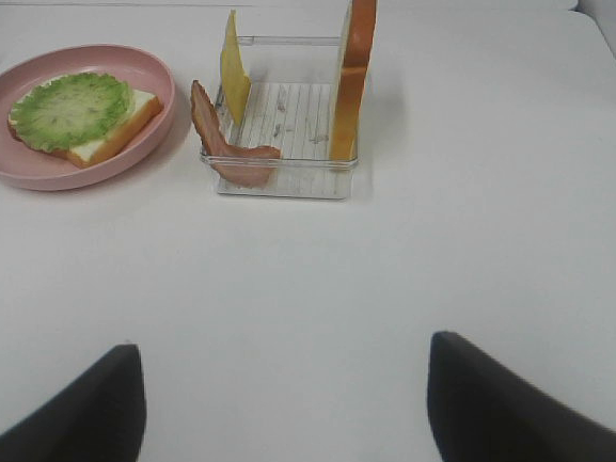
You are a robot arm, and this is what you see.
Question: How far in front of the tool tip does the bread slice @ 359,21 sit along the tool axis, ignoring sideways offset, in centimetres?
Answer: 34.5

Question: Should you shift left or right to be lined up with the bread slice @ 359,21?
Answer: right

